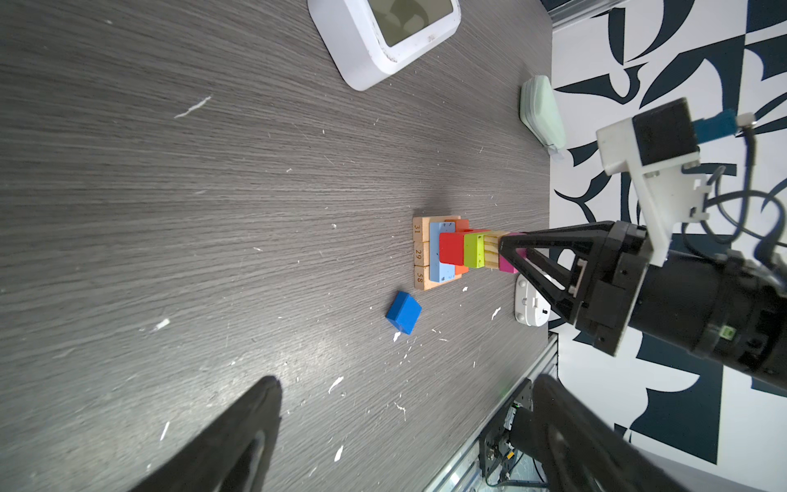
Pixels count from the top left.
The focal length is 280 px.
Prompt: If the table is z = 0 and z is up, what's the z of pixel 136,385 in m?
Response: 0.000

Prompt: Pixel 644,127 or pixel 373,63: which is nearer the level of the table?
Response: pixel 373,63

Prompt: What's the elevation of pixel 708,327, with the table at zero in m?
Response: 0.219

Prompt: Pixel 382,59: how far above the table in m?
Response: 0.048

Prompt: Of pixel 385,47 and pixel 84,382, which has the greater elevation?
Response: pixel 385,47

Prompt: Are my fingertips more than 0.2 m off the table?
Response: nope

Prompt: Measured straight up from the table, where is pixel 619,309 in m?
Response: 0.182

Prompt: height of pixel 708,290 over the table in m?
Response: 0.219

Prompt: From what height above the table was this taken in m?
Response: 0.199

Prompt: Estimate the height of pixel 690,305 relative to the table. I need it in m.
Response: 0.212

